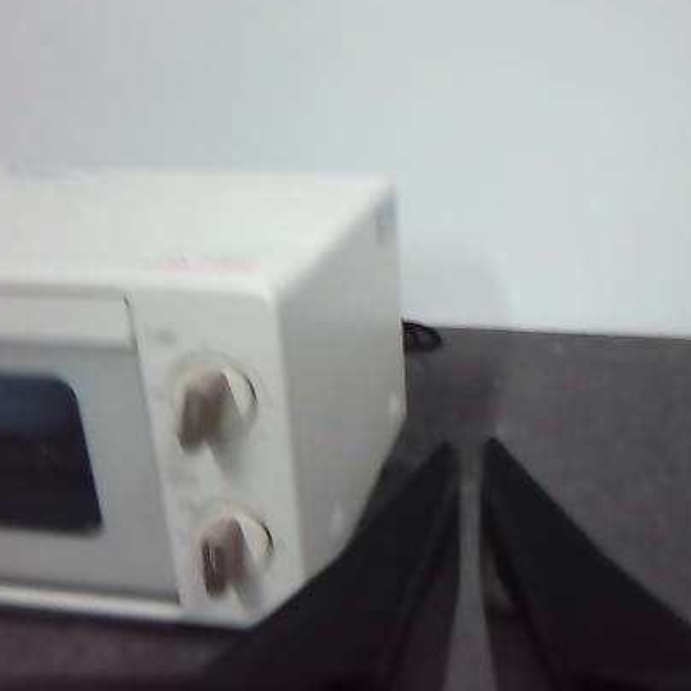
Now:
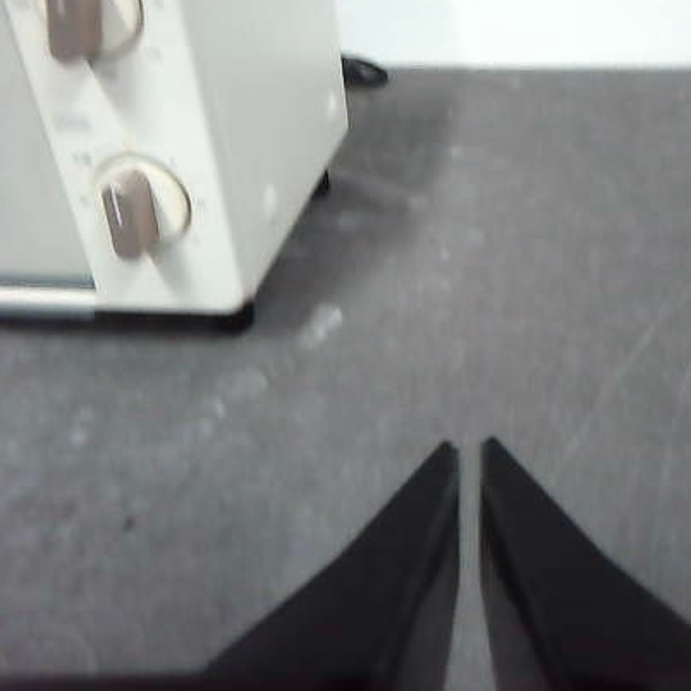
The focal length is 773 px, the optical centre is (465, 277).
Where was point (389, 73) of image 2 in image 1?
[442, 335]
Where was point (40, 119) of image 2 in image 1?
[158, 473]
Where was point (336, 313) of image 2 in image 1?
hidden
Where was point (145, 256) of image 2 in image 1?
[228, 585]
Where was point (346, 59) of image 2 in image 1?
[407, 326]
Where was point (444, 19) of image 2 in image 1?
[493, 289]
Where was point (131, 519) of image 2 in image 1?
out of view
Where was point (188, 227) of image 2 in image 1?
[268, 564]
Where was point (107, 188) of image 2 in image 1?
[206, 540]
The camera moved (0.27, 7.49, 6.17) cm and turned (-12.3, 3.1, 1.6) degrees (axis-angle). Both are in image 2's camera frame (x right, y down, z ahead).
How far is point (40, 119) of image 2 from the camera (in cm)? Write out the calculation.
In image 1: (158, 473)
Lens distortion: small
Corrected for the turn = (158, 473) rotated by (12.3, -3.1, -1.6) degrees = (122, 314)
Disparity in y = 314 - 119 = 195 px
Pixels from centre = 314 - 277 = 37 px
Depth = (focal length * move down - pixels from centre * move ahead) / disparity = (773 * 7.49 - 37 * 6.17) / 195 = (5789.77 - 228.29) / 195 = 5561.48 / 195 = 28.5 cm
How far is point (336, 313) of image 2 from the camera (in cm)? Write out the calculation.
In image 1: hidden, so can't triangulate
Depth ~ 37.4 cm
